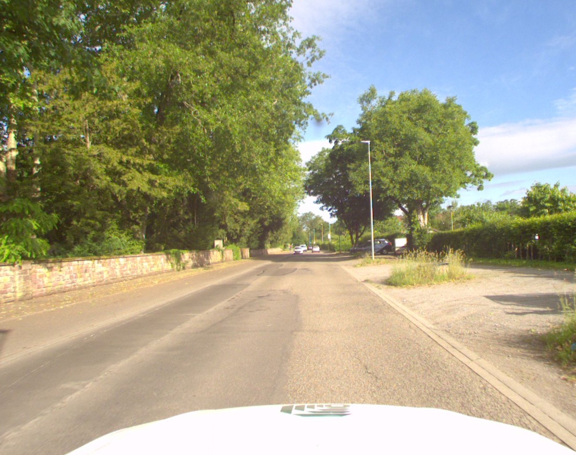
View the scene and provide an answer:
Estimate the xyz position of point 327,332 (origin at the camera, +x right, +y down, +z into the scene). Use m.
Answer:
(0.71, 1.79, 7.33)

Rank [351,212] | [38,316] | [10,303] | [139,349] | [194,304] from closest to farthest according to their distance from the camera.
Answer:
[139,349] → [38,316] → [194,304] → [10,303] → [351,212]

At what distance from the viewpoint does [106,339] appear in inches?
288

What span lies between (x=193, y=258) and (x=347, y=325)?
25.9 metres

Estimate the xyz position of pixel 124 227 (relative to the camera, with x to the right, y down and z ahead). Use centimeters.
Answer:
(-962, 0, 2590)

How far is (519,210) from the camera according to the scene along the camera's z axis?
23.3 m

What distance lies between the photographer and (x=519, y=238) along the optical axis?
65.4 feet

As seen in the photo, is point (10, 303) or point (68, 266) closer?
point (10, 303)

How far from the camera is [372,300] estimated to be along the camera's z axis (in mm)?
11155

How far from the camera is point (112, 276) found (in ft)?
63.8

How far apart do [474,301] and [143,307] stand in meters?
7.86

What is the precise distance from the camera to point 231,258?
4679cm

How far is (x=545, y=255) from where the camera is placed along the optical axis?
1810 cm

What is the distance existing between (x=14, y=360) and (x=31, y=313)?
4.97m

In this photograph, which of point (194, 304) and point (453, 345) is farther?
point (194, 304)

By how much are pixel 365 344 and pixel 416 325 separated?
6.09 ft

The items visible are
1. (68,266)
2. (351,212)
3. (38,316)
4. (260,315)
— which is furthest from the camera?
(351,212)

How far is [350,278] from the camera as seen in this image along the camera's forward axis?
60.0ft

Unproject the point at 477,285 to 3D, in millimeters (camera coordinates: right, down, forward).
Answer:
(5626, 1682, 12248)

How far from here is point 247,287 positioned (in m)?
15.9

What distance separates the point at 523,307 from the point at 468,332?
2.15m

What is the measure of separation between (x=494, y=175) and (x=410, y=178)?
1575cm

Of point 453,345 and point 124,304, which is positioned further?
point 124,304
